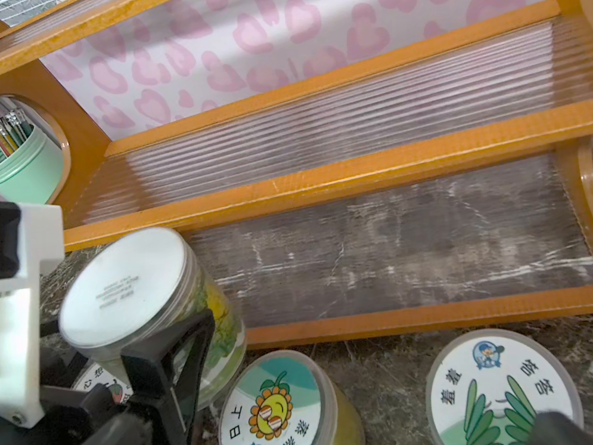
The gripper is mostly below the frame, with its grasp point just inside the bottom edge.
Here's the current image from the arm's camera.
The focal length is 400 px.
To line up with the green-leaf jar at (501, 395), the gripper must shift right.
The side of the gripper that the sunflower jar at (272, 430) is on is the left.
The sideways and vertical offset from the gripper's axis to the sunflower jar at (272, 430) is 4.2 cm to the left and 15.9 cm down.
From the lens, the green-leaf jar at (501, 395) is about 23.5 cm away.
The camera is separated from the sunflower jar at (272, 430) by 27.2 cm.
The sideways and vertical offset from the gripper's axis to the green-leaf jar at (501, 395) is 9.8 cm to the right and 10.8 cm down.
